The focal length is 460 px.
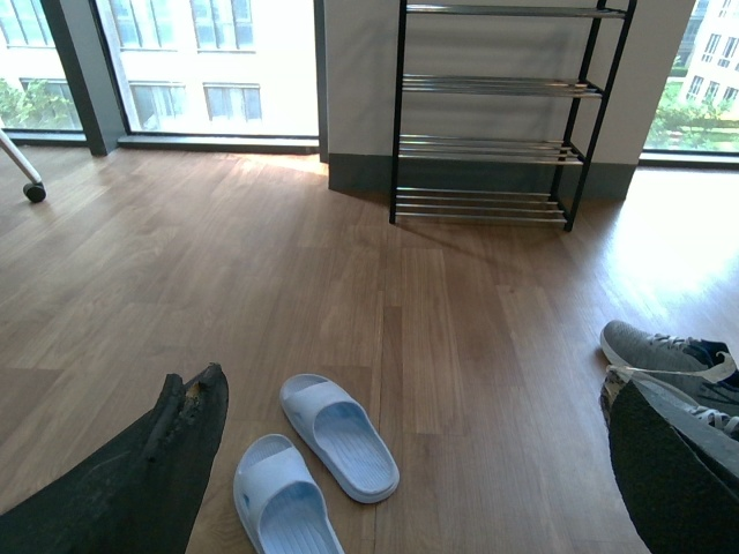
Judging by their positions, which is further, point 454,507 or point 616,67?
point 616,67

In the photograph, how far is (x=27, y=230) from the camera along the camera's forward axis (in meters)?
1.26

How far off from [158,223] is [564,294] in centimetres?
107.9

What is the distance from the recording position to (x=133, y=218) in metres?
1.32

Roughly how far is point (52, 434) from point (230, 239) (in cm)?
63.8

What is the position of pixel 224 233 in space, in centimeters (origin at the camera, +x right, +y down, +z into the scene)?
(-38.8, -13.5, 124.1)

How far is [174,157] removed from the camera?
1779 millimetres

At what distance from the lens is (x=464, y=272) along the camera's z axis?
1.08 metres

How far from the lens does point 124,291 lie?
1014 millimetres

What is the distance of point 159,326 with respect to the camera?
91.2cm

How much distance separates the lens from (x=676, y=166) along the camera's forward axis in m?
1.67

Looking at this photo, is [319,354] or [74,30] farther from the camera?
[74,30]

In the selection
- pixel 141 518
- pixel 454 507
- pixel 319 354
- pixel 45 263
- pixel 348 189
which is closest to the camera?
pixel 141 518

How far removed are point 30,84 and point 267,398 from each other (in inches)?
76.05

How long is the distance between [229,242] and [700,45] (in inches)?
68.92

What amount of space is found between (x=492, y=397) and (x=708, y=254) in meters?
0.80

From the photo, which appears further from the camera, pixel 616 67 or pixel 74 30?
pixel 74 30

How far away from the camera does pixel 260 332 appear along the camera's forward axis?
35.25 inches

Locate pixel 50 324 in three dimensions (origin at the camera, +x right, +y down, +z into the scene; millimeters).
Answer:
(-637, 82, 913)

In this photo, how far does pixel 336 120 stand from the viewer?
1.38m

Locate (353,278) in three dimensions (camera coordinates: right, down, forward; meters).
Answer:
(-0.033, -0.011, 1.054)

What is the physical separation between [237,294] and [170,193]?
67.5cm

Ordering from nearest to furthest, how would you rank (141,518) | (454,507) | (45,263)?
(141,518) → (454,507) → (45,263)
